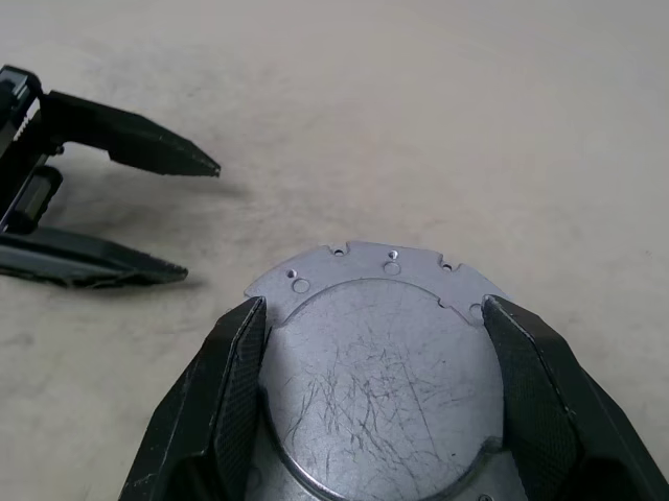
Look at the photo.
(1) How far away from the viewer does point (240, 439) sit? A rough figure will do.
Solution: about 76mm
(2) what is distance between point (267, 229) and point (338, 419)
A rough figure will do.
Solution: about 112mm
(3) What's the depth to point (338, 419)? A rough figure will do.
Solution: about 87mm
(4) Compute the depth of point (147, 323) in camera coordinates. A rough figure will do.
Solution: about 153mm
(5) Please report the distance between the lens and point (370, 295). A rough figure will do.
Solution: about 108mm
